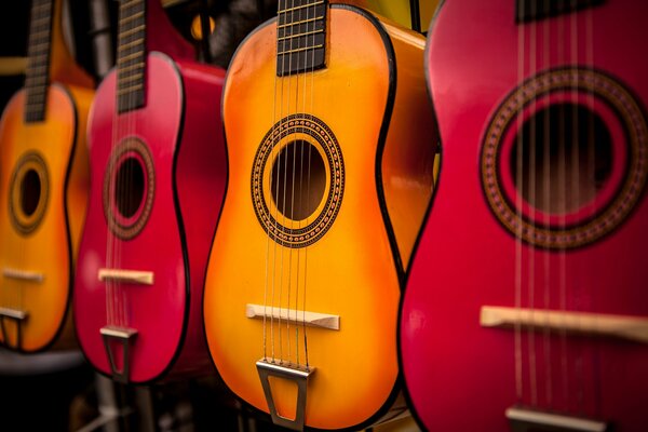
Q1. distance camera the pink guitar sound hole @ x=129, y=188
In metres, please.
A1. ~0.66 metres

Q2. Whats the length of the pink guitar sound hole @ x=129, y=188
In metres, please.
A2. ~0.08 metres

Q3. What distance is the orange guitar sound hole @ x=293, y=183 from the camera at (metres)?
A3. ~0.51 metres

